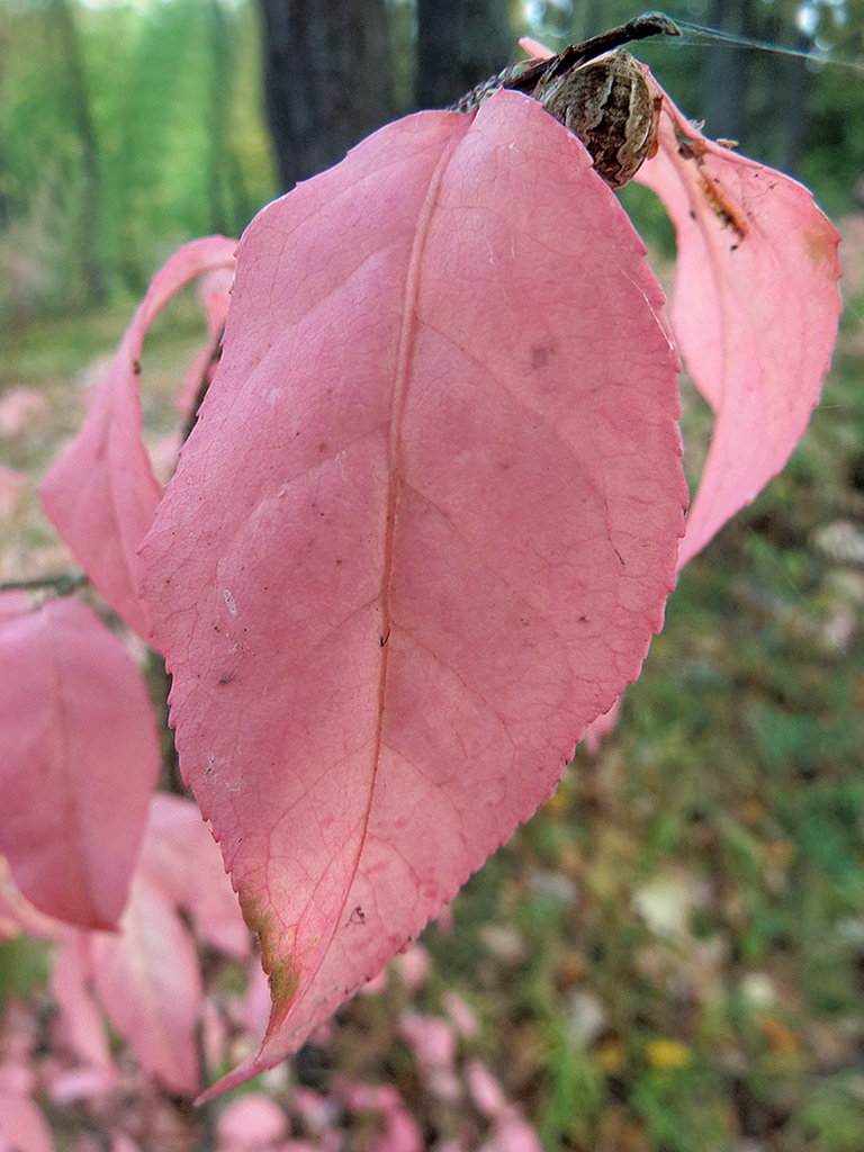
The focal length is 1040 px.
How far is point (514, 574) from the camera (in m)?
0.07
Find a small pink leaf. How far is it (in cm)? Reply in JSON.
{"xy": [412, 528], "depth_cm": 7.1}
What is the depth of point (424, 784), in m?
0.07
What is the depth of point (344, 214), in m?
0.08
